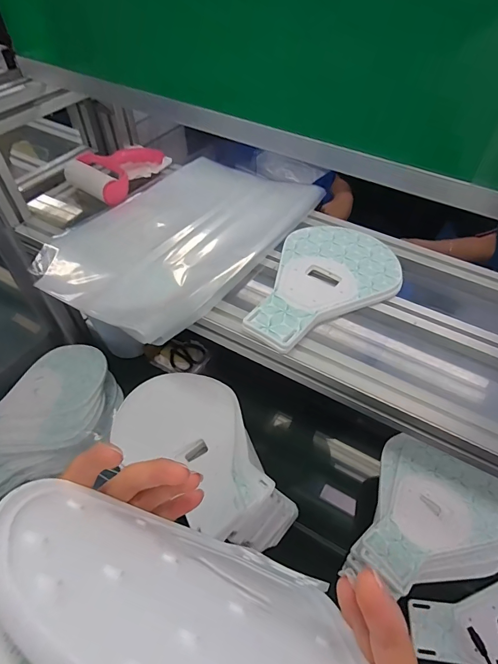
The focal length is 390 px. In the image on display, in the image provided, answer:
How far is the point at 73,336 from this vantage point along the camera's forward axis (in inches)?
34.15

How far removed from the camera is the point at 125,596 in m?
0.138

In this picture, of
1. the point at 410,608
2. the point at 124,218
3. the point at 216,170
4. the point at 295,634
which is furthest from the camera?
the point at 216,170

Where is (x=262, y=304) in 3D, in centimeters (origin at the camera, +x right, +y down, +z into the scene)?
(1.9, -3.5, 51.3)

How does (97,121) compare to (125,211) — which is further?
(97,121)

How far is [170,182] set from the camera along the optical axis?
2.414 ft

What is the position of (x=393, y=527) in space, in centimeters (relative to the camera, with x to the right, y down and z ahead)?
(19.7, 26.7, 50.7)

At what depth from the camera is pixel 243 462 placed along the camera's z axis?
506 millimetres

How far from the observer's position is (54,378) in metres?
0.747

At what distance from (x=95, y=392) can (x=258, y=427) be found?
506mm

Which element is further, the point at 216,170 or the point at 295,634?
the point at 216,170

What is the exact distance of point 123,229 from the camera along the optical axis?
2.044 feet

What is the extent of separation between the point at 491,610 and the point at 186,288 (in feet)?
2.096

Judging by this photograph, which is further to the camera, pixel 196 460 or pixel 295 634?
pixel 196 460

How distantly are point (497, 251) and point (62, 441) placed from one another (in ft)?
3.698

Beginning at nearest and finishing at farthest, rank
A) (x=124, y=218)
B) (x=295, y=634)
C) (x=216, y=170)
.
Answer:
(x=295, y=634)
(x=124, y=218)
(x=216, y=170)

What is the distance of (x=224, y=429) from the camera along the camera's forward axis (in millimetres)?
557

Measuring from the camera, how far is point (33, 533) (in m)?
0.150

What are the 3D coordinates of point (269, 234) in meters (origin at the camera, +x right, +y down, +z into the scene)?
(0.033, -0.150, 0.627)

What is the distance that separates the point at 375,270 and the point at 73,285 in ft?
1.398

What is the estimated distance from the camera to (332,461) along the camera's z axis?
995 mm

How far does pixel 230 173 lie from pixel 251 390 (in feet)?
1.848

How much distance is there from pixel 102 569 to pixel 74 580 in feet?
0.056
